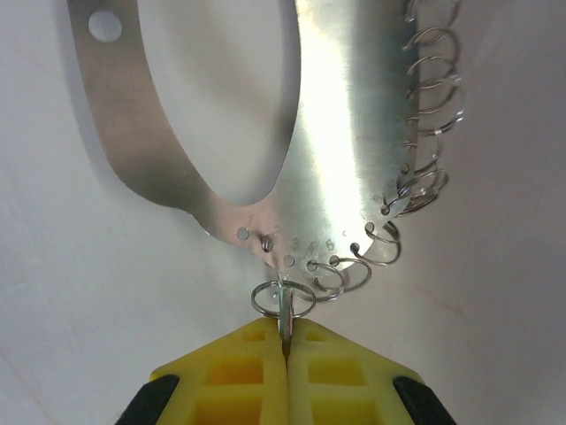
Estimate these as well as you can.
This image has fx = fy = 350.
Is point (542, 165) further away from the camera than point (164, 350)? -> Yes
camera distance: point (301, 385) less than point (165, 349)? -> Yes
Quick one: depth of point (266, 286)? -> Roughly 135 mm.
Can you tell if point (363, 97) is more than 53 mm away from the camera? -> Yes
